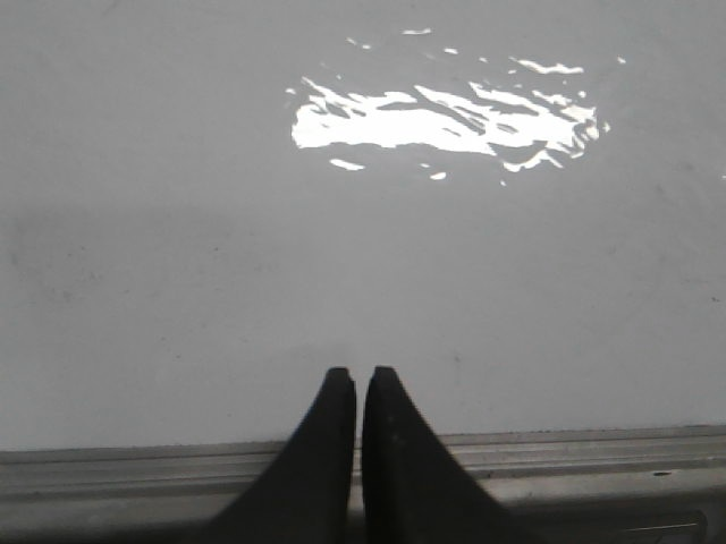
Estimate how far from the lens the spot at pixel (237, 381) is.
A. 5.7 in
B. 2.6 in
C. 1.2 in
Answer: A
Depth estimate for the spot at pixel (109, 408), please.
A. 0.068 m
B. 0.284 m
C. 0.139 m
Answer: C
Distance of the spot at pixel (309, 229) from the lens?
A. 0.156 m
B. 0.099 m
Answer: A
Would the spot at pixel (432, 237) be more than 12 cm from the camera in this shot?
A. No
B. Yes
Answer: B
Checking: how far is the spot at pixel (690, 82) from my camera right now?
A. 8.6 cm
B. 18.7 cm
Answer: B
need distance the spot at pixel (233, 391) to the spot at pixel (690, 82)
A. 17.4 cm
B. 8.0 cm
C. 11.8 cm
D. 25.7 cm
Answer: A
